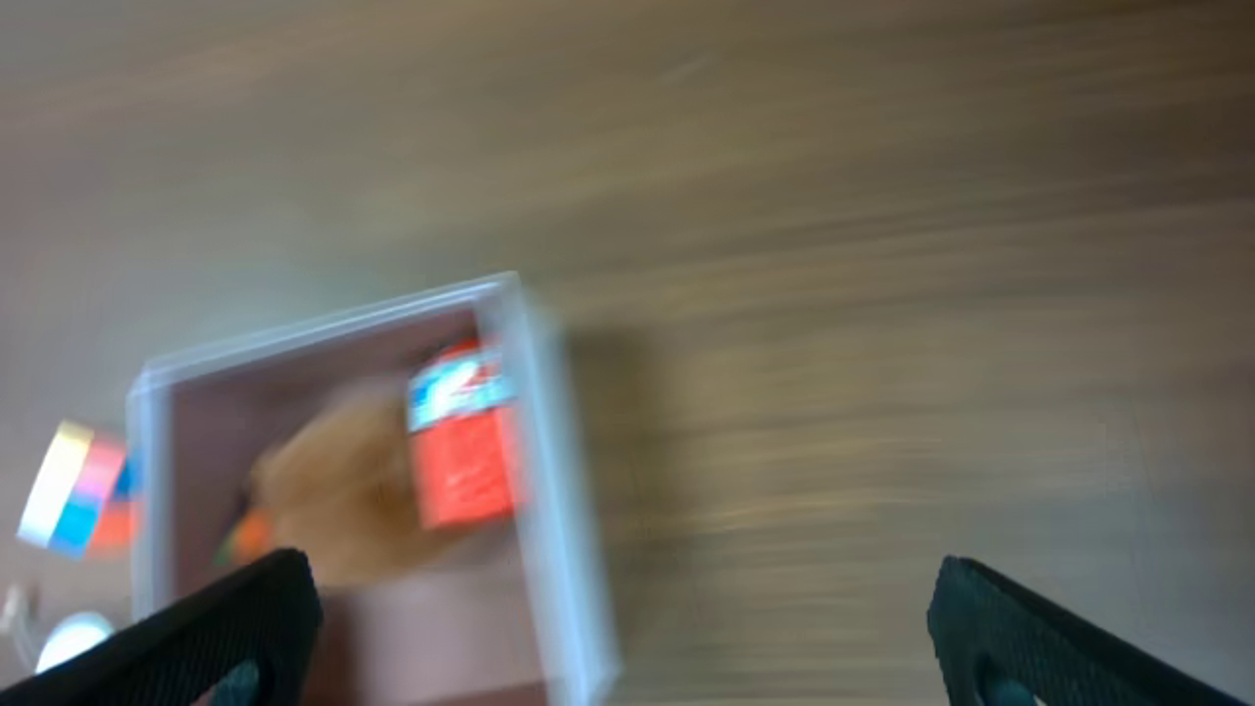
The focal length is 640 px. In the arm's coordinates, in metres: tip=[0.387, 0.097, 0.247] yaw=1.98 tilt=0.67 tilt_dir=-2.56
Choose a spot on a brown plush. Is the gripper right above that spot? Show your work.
Brown plush: at (334, 481)
Going straight down, the gripper lands at: (688, 525)
Error right in the image ≈ -0.161 m
Error up in the image ≈ 0.021 m
Image right, in the arm's axes = (cos(yaw), sin(yaw)) = (cos(1.98), sin(1.98)) = (-0.398, 0.917)
Image up, in the arm's axes = (-sin(yaw), cos(yaw)) = (-0.917, -0.398)
Move = error right × image right + error up × image up = -0.161 × (-0.398, 0.917) + 0.021 × (-0.917, -0.398) = (0.045, -0.156) m
Goal = tip + move = (0.387, 0.097) + (0.045, -0.156) = (0.432, -0.059) m
Distance to move = √(0.045² + (-0.156)²) = 0.162 m
Lined up (within 0.02 m)? 0.162 ≥ 0.02, so no
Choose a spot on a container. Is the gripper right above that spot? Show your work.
Container: at (485, 630)
Going straight down, the gripper lands at: (688, 525)
Error right in the image ≈ -0.112 m
Error up in the image ≈ -0.057 m
Image right, in the arm's axes = (cos(yaw), sin(yaw)) = (cos(1.98), sin(1.98)) = (-0.398, 0.917)
Image up, in the arm's axes = (-sin(yaw), cos(yaw)) = (-0.917, -0.398)
Move = error right × image right + error up × image up = -0.112 × (-0.398, 0.917) + (-0.057) × (-0.917, -0.398) = (0.097, -0.080) m
Goal = tip + move = (0.387, 0.097) + (0.097, -0.080) = (0.484, 0.017) m
Distance to move = √(0.097² + (-0.080)²) = 0.126 m
Lined up (within 0.02 m)? 0.126 ≥ 0.02, so no
